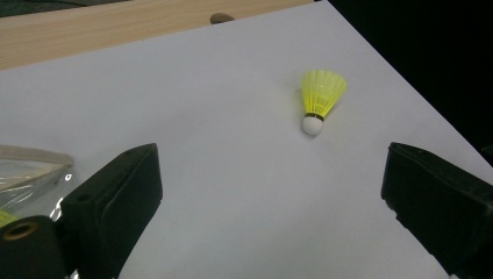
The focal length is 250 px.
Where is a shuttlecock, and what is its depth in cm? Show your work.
Position in the image: (322, 98)
Endpoints: (304, 117), (331, 71)
Size in pixels = sqrt((331 - 304)**2 + (117 - 71)**2) = 53 px
Physical size ~ 6.9 cm
Depth = focal length * physical size / size in pixels = 250 * 6.9 / 53 = 32.5 cm
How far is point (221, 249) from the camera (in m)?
0.245
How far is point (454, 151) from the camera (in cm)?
42.0
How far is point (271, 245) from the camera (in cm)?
26.0
